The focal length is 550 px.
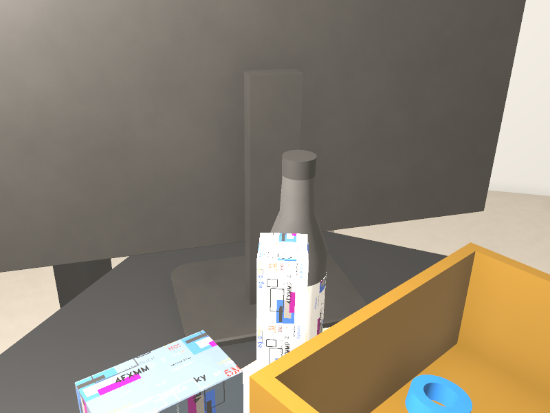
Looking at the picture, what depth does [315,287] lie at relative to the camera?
504 millimetres

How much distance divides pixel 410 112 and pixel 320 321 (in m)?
0.268

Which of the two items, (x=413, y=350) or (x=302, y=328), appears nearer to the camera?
(x=302, y=328)

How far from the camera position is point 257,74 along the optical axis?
1.775ft

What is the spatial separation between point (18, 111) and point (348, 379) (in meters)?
0.386

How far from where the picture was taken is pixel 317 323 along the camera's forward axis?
20.75 inches

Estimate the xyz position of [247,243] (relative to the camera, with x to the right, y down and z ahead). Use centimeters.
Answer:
(-3.1, 4.2, 62.7)

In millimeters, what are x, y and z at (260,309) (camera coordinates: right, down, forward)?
(-12, 81, 434)

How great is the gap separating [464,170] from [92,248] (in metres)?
0.457

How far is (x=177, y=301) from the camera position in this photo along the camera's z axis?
0.657m

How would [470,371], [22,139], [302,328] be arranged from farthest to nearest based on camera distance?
[470,371]
[22,139]
[302,328]

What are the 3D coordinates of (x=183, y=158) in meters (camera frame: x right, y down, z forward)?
(-0.097, -0.050, 0.579)

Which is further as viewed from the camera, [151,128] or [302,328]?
[151,128]

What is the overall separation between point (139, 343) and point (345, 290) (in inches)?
9.99

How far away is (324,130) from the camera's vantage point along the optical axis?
613mm

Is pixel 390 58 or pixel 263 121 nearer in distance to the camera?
pixel 263 121

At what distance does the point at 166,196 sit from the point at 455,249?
2.147 m

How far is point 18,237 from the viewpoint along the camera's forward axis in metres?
0.563

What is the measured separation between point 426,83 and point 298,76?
167 millimetres

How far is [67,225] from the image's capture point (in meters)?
0.573

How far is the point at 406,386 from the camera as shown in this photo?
543mm

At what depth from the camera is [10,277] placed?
223.1 cm

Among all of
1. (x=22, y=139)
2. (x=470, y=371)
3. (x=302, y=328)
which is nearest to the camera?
(x=302, y=328)
